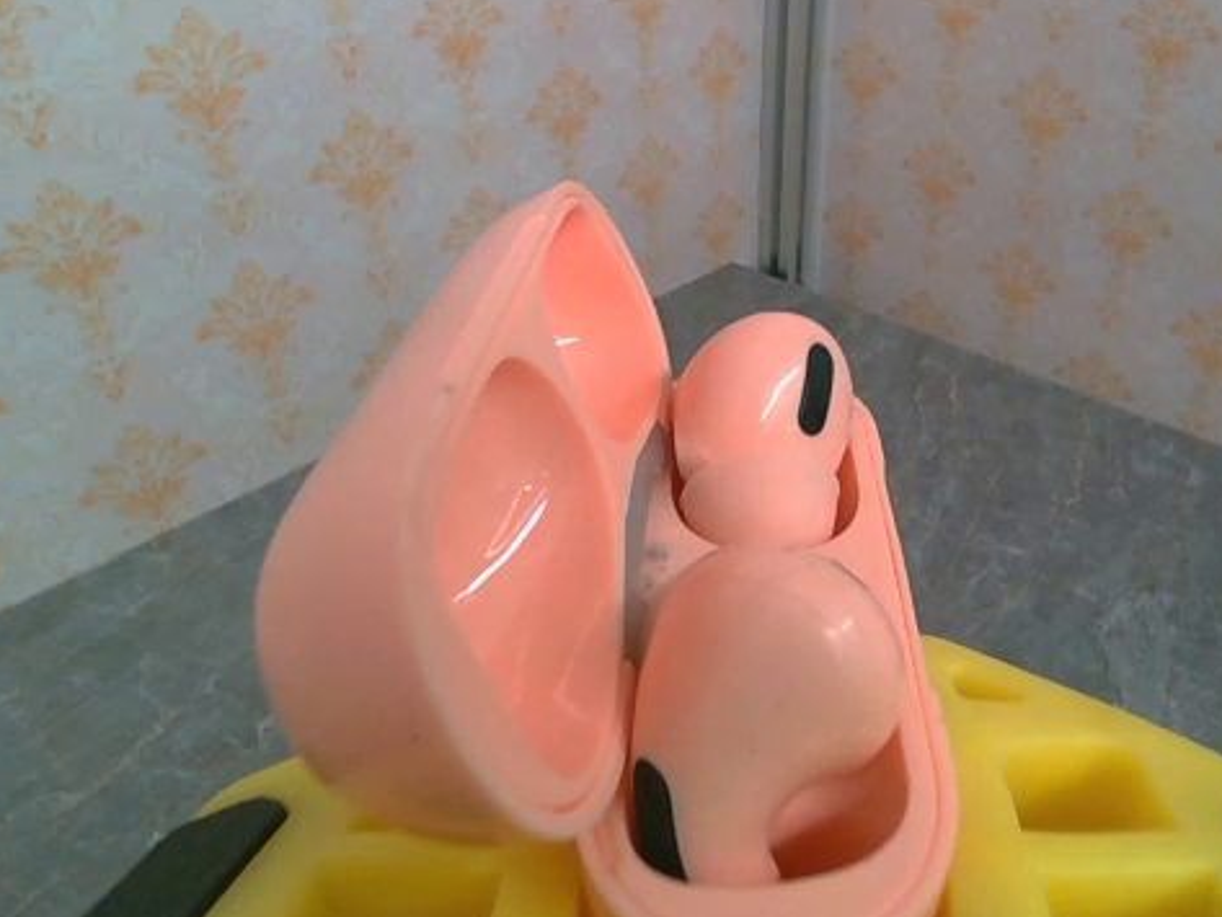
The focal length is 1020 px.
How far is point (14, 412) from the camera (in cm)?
44.5
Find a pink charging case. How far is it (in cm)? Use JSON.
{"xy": [445, 670], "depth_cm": 5.2}
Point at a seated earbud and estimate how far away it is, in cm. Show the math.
Pixel: (773, 657)
Edges: (637, 707), (891, 732)
Size in pixels = √((891 - 637)² + (732 - 707)²) = 255 px
Physical size ≈ 1.5 cm
Distance from the camera = focal length × physical size / size in pixels = 1020 × 1.5 / 255 = 6.0 cm
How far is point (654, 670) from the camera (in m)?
0.062
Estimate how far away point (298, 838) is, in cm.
6.1
